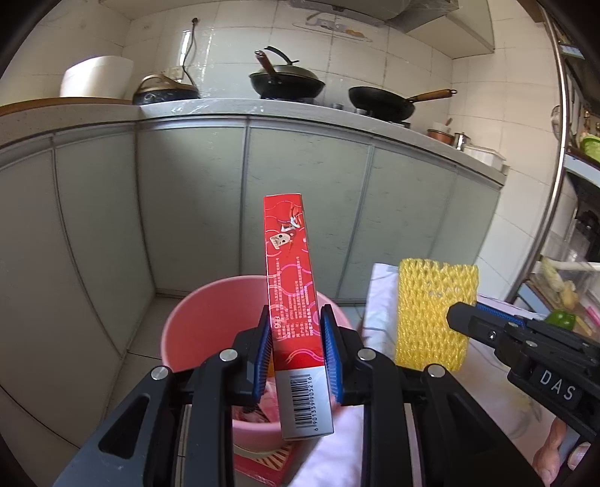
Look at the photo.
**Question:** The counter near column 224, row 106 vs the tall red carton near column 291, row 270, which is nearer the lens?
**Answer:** The tall red carton

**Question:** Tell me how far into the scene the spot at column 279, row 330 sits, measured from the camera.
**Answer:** 10.2 cm

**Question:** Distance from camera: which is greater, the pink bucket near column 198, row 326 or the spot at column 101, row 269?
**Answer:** The spot at column 101, row 269

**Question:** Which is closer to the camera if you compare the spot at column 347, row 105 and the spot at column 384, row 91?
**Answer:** The spot at column 384, row 91

